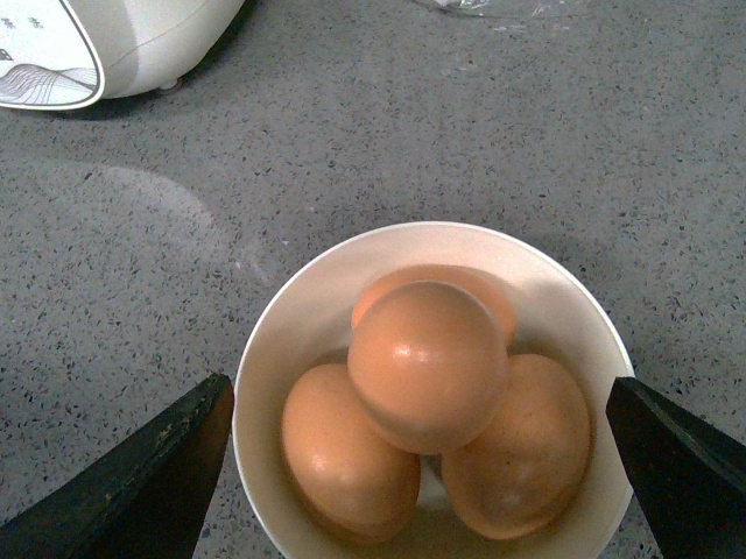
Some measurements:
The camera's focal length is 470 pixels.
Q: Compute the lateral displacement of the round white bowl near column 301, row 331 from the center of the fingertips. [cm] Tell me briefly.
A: 3.3cm left.
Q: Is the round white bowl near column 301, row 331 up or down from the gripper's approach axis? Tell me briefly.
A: The gripper should go down.
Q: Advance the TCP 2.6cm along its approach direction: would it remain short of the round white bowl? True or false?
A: True.
